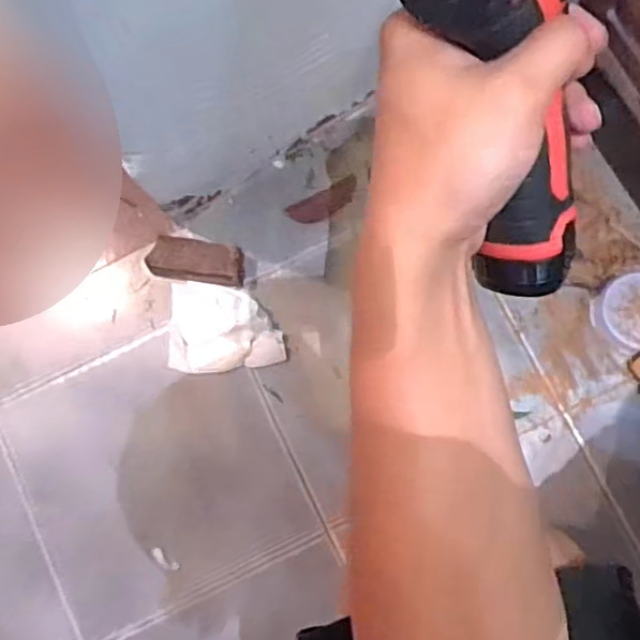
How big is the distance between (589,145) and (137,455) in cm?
65.1

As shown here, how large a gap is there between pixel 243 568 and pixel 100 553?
0.17m

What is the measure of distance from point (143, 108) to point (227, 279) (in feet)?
0.83

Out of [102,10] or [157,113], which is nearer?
[102,10]

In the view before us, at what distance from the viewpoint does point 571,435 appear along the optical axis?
2.494 feet

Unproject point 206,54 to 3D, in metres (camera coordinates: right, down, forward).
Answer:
(-0.103, -0.241, 0.600)

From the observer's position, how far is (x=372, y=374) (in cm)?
29.7

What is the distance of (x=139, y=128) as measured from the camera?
23.49 inches

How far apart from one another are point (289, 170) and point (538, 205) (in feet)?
1.91

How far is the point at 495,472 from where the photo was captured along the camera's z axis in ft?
0.96

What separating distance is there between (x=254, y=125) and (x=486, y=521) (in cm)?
57.3

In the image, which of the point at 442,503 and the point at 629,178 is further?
the point at 629,178

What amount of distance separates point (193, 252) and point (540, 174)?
0.60 m

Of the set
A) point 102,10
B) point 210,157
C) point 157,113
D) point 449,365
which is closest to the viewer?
point 449,365

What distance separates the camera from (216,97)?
663mm

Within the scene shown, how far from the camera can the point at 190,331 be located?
79.4cm

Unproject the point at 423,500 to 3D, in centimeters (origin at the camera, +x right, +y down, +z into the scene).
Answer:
(4.7, 8.1, 29.7)

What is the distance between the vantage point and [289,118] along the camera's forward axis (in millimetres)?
771

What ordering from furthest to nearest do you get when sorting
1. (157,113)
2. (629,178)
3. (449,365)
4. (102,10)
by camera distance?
(629,178), (157,113), (102,10), (449,365)

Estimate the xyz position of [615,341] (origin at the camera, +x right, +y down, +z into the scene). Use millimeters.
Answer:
(342, 25, 768)

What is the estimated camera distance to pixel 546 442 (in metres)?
0.76

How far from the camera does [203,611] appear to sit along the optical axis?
2.425 ft

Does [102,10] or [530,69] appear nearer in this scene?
[530,69]
